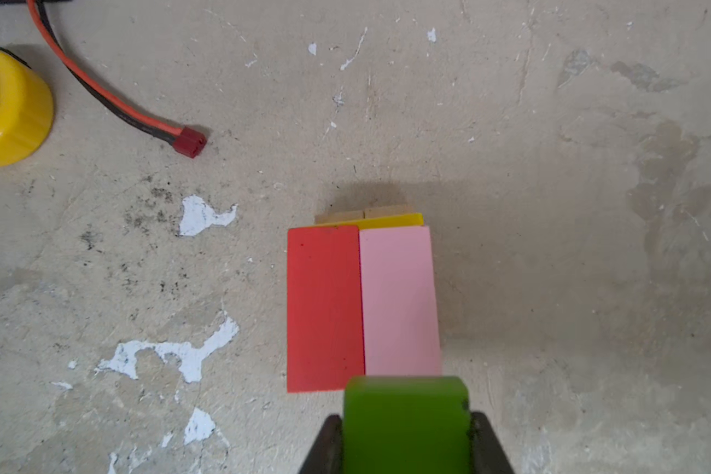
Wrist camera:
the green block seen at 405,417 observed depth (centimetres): 8.7
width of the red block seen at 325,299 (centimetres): 2.9
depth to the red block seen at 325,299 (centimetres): 14.4
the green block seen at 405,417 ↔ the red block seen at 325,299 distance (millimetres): 67
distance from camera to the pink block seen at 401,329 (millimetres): 142
